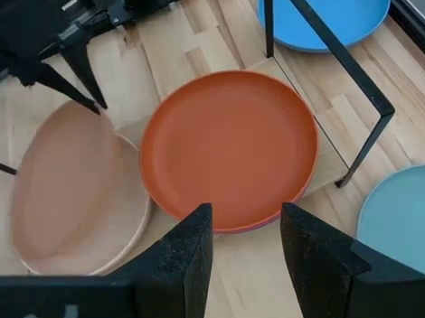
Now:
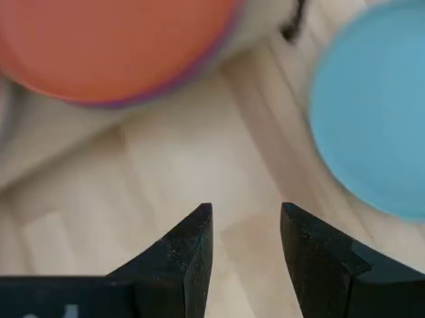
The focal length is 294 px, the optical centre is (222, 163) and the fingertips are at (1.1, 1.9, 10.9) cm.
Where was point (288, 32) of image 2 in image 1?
[338, 182]
